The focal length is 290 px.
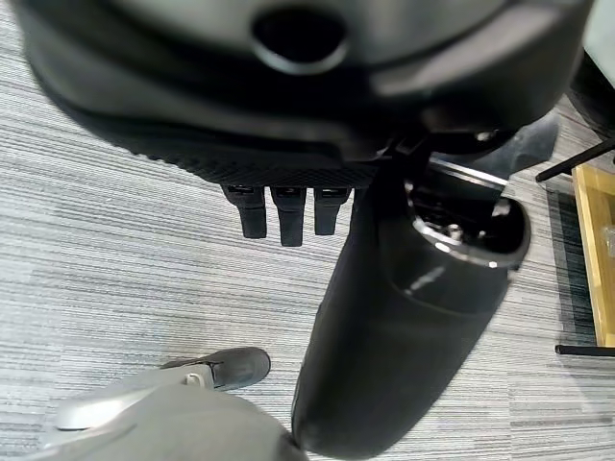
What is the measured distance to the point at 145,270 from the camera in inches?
20.37

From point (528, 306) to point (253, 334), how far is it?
0.711 metres

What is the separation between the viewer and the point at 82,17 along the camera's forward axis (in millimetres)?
38

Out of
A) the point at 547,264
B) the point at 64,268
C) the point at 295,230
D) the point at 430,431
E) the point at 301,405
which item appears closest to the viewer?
the point at 301,405

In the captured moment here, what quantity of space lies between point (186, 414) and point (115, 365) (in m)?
0.498

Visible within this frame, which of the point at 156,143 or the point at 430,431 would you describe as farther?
the point at 430,431

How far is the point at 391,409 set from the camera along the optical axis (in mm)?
65

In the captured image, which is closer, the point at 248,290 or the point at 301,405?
the point at 301,405

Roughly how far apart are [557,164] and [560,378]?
601 millimetres

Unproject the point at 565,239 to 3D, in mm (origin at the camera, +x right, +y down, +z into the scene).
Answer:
(722, -6, 868)

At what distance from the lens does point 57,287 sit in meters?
0.477

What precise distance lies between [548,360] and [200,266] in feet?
2.878

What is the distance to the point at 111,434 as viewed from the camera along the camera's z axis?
0.132 m

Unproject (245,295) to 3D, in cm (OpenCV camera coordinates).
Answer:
(-14.5, 10.2, 55.8)

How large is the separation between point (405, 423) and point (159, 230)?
56.6 centimetres

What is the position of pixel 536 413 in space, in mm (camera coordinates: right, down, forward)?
(522, 417, 709)

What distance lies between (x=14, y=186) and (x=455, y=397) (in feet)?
3.075

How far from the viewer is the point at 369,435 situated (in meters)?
0.070

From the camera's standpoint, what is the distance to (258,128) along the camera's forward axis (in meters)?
0.053

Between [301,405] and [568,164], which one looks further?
[568,164]

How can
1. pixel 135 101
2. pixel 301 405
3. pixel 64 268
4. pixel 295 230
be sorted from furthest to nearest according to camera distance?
pixel 64 268 > pixel 295 230 > pixel 301 405 > pixel 135 101

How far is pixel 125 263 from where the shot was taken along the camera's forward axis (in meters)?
0.511

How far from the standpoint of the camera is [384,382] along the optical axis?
2.42 inches
